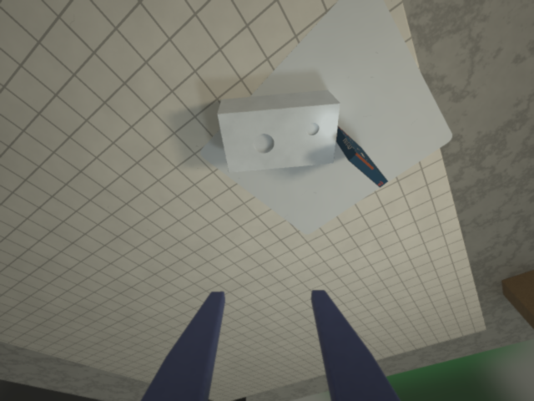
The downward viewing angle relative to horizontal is 52 deg.
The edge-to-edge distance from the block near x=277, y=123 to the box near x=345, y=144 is 0.2 inches.
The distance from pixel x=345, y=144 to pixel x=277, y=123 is 3.6 inches.
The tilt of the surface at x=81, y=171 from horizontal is 0 deg.
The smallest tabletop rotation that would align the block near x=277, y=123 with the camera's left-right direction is 4 deg.
